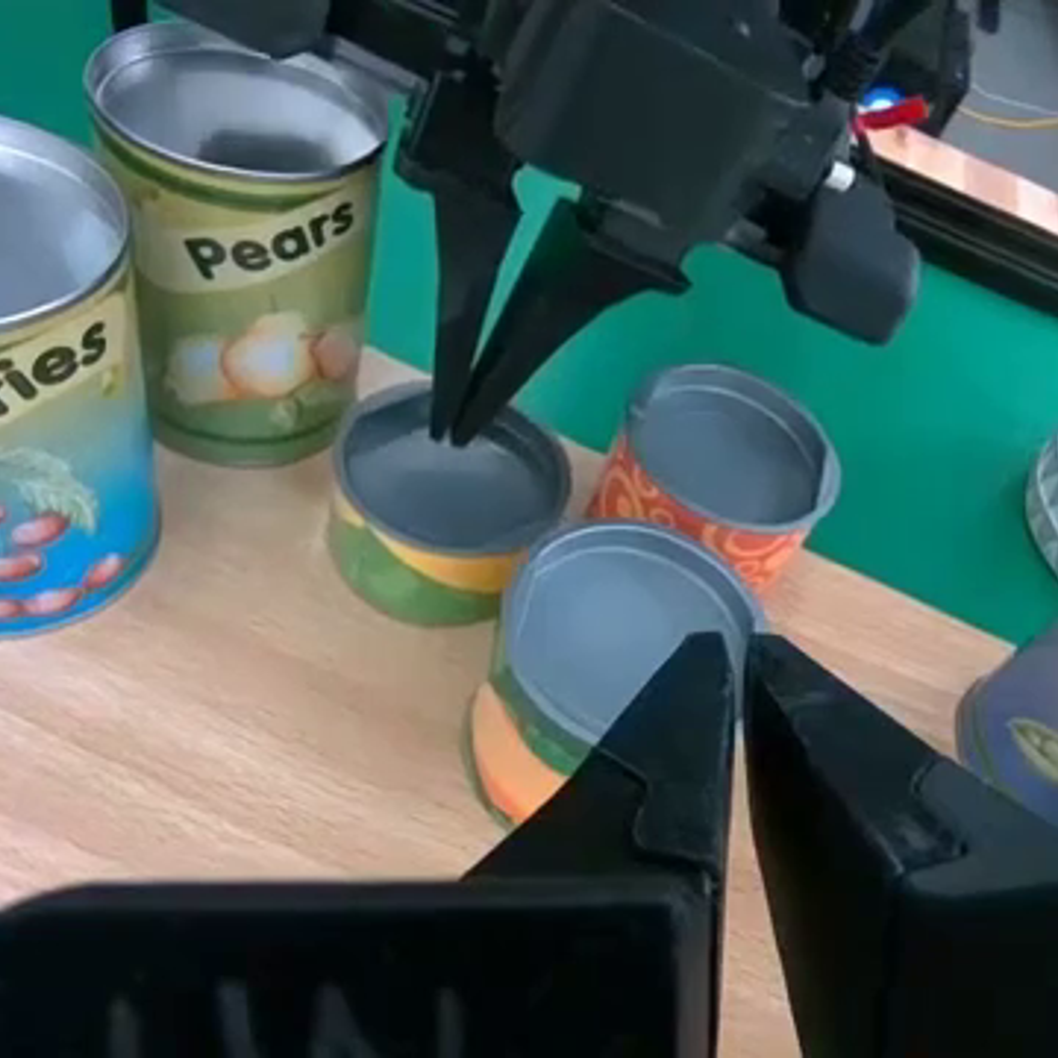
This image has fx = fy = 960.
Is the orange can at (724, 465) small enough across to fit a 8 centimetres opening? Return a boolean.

True

